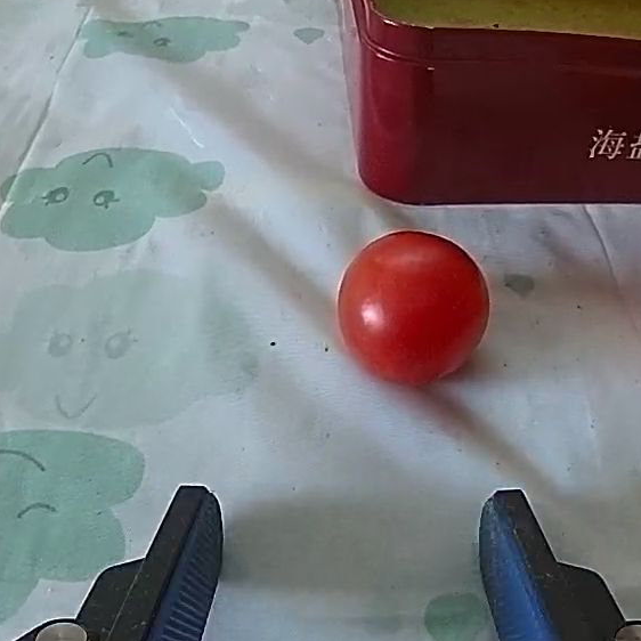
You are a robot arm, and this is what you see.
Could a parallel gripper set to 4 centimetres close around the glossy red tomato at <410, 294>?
Yes.
